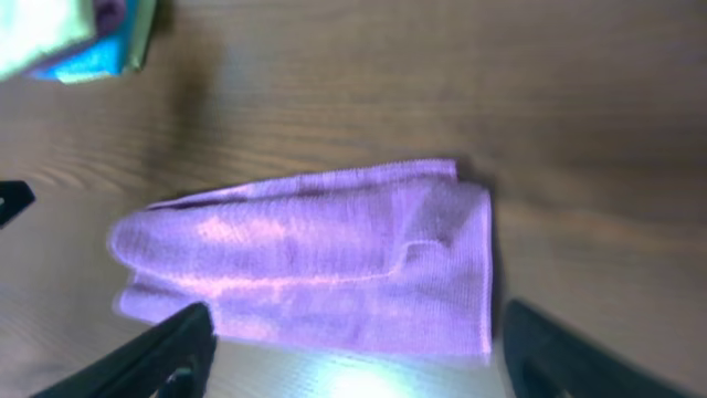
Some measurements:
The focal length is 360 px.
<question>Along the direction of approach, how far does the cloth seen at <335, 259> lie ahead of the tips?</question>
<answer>0.14 metres.</answer>
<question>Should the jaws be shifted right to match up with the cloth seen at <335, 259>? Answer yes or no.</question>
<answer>No.</answer>
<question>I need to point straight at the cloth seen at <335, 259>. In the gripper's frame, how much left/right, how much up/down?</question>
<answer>0.01 metres left, 0.07 metres down.</answer>
